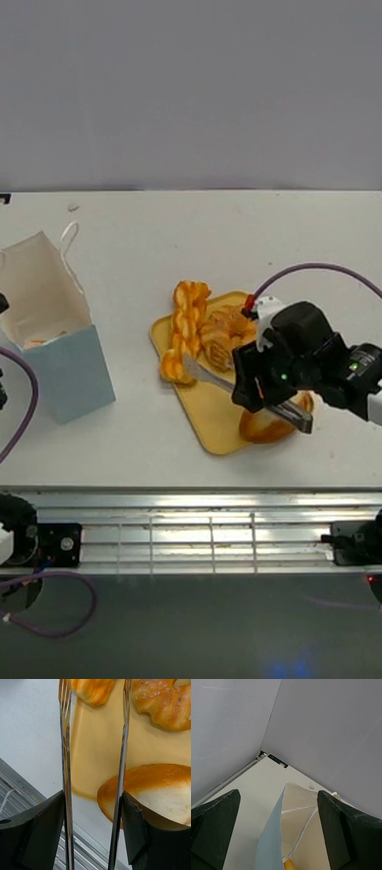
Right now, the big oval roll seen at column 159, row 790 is 3 in from the gripper tips.
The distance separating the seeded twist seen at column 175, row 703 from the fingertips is 6 in.
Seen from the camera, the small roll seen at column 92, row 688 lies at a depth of 9 in.
